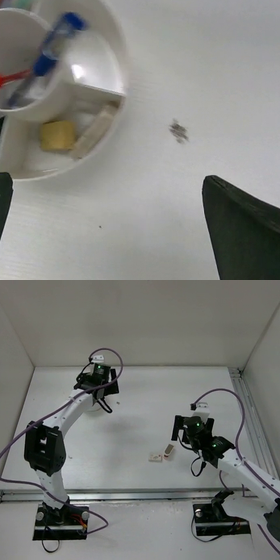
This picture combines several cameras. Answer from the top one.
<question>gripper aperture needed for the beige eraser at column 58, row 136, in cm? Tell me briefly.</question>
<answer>The beige eraser at column 58, row 136 measures 3.0 cm across.</answer>
